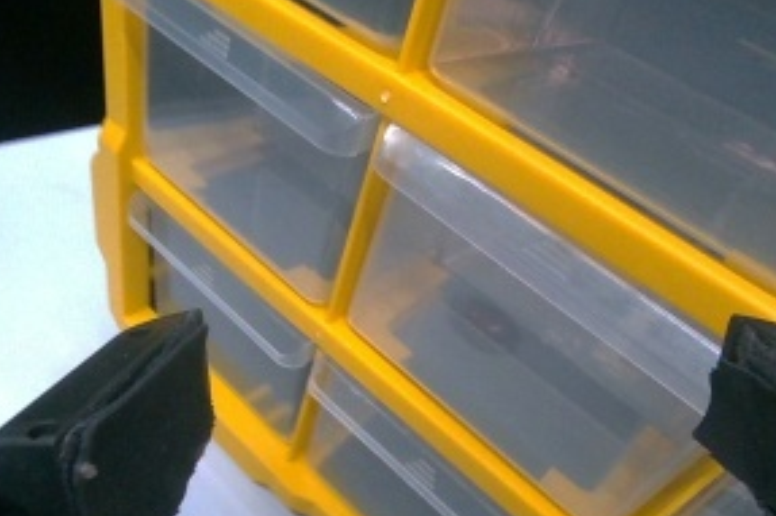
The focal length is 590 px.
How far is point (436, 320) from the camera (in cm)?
18.8
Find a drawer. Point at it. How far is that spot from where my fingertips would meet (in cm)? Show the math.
Where the fingertips would meet: pixel (445, 354), depth ≈ 11.2 cm
Drawer: pixel (566, 366), depth ≈ 16.3 cm
Forward = object depth − fingertip depth = 16.3 − 11.2 = 5.1 cm
Right of the fingertips ≈ 3.8 cm
Down from the fingertips ≈ 0.7 cm
Total distance = √(forward² + right² + down²) = √(5.1² + 3.8² + 0.7²) = 6.4 cm
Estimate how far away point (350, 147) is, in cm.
16.7
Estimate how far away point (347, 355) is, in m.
0.21
